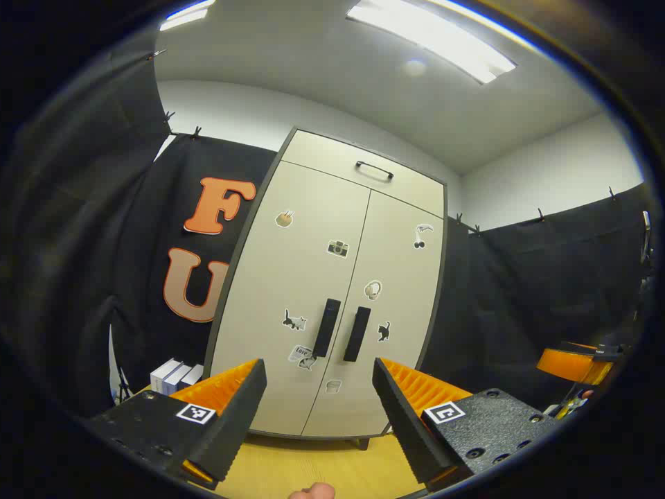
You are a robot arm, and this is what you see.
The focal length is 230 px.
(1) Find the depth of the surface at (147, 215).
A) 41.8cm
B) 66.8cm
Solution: B)
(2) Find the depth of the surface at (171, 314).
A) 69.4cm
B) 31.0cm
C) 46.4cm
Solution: A)
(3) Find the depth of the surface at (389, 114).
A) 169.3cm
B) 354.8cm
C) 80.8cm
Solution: A)
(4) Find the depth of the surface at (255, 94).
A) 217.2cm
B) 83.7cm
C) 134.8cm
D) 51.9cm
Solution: C)
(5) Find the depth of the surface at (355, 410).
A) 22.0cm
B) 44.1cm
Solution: B)
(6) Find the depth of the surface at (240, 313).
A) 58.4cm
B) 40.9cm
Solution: B)
